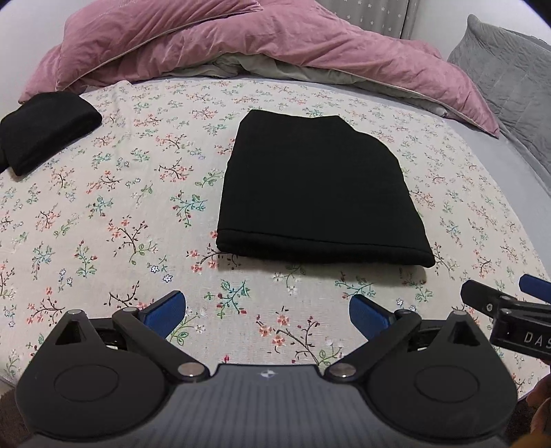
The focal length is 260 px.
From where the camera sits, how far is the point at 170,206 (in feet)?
0.939

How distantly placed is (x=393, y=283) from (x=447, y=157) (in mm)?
389

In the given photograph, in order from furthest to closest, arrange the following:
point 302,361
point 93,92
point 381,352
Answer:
point 93,92, point 302,361, point 381,352

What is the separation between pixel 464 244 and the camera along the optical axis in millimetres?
283

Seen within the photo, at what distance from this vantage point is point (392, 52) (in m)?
0.514

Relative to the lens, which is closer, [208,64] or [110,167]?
[110,167]

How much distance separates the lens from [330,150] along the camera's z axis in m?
0.329

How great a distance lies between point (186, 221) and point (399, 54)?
70.5cm

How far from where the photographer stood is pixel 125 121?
42.3cm

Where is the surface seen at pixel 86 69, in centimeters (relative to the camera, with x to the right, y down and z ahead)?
(-52.5, -45.5, 47.0)

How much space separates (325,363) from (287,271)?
3.78 inches

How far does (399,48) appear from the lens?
0.509 meters

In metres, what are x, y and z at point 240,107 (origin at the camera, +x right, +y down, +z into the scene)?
(-0.058, -0.244, 0.466)

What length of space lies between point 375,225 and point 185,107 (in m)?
0.437

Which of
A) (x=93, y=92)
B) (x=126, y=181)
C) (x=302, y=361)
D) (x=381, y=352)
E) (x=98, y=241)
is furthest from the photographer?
(x=93, y=92)

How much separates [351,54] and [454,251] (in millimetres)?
572

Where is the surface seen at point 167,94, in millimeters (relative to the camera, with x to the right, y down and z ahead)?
(-243, -318, 505)

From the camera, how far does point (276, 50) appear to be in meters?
0.541

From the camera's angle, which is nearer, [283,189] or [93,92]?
[283,189]

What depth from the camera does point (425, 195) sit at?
340 millimetres

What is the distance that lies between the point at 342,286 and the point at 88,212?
1.061 ft

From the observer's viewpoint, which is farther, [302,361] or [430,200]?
[430,200]

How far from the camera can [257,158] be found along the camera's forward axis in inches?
12.04
